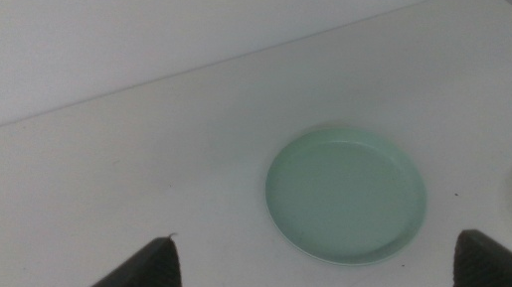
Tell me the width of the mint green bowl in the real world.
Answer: Around 0.19 meters, I'd say.
